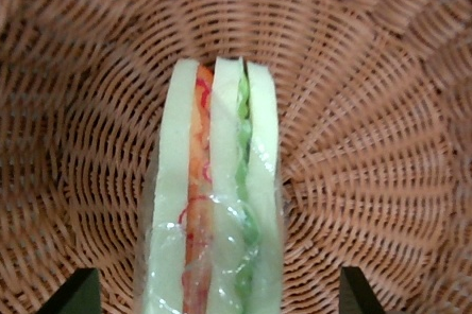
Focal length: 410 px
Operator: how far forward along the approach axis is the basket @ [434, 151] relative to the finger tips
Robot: 2.4 in
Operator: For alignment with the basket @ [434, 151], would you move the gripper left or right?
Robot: right
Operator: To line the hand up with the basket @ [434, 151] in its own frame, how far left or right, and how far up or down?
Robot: 3.8 in right, 1.6 in up
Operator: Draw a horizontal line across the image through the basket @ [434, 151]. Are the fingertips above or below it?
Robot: below
